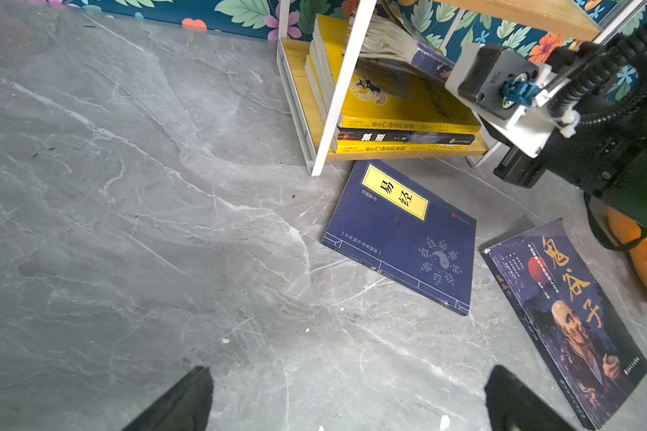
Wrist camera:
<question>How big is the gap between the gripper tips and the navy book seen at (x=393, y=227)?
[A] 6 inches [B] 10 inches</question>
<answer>[B]</answer>
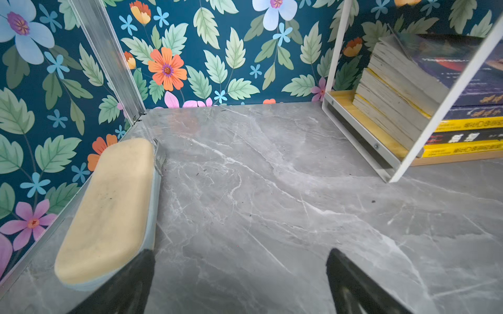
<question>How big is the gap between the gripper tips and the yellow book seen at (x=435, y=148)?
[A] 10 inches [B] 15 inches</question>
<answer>[A]</answer>
